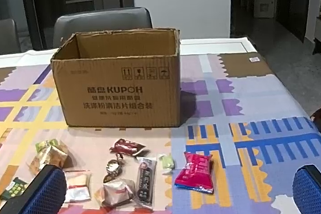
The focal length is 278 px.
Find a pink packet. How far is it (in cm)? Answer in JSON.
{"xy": [195, 171], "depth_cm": 39.7}
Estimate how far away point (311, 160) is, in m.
0.43
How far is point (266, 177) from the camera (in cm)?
40.7
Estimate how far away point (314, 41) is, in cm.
259.4
